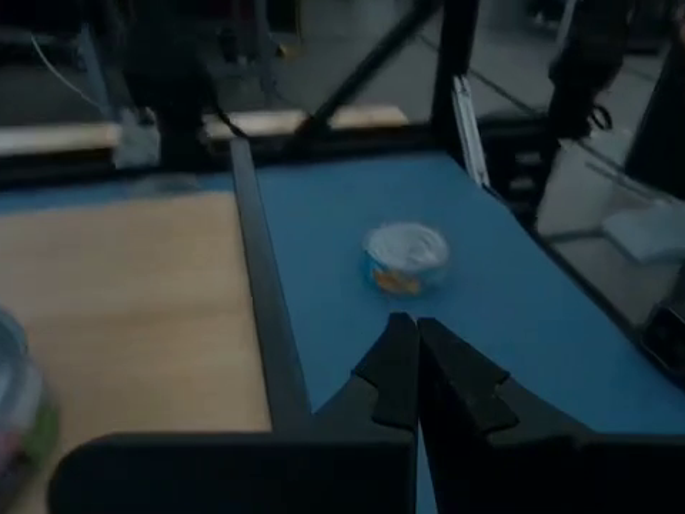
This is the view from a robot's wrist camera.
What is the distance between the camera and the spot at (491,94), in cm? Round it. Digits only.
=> 315
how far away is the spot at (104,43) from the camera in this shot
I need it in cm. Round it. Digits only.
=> 254
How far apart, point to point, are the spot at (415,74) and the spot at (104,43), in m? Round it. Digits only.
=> 1.95
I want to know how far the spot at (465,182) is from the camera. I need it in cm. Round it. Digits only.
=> 60
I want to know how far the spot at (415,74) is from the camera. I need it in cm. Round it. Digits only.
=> 331
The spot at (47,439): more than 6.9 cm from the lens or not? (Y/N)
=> Y.
